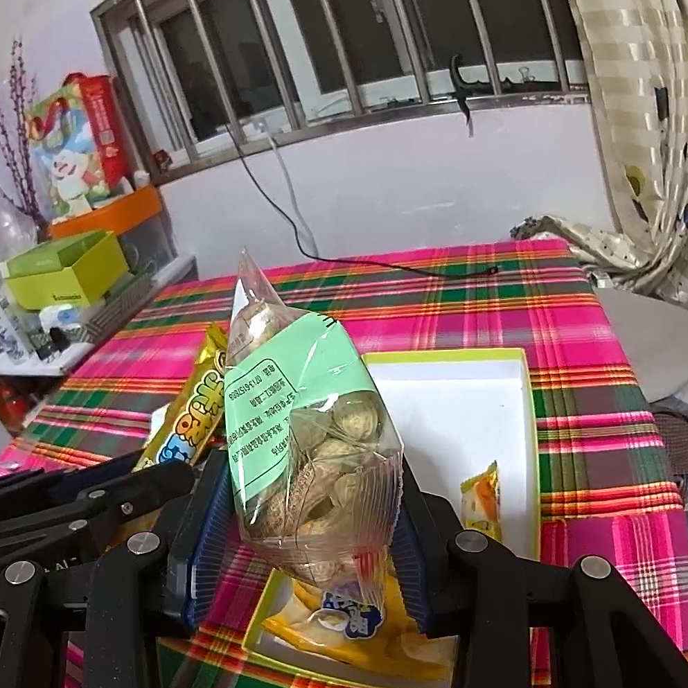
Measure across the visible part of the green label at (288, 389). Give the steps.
Physical size ≈ 4.6 cm
Endpoints: (228, 446), (346, 335)
Apparent size = √((346 - 228)² + (446 - 335)²) = 162 px
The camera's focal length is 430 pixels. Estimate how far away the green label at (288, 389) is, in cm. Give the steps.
Depth = focal length × physical size / apparent size = 430 × 4.6 / 162 = 12.2 cm
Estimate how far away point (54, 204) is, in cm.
89.4
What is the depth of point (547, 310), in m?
0.43
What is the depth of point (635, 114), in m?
0.46
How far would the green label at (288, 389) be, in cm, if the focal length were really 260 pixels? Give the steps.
Depth = focal length × physical size / apparent size = 260 × 4.6 / 162 = 7.4 cm
